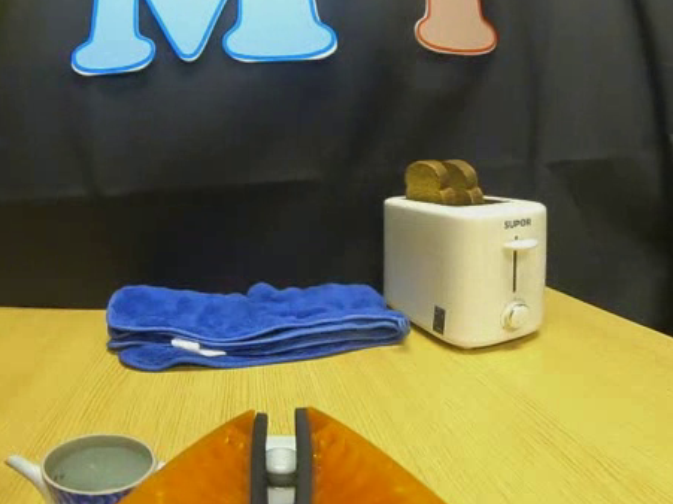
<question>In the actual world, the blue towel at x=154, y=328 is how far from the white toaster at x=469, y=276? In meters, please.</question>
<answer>roughly 0.340m</answer>
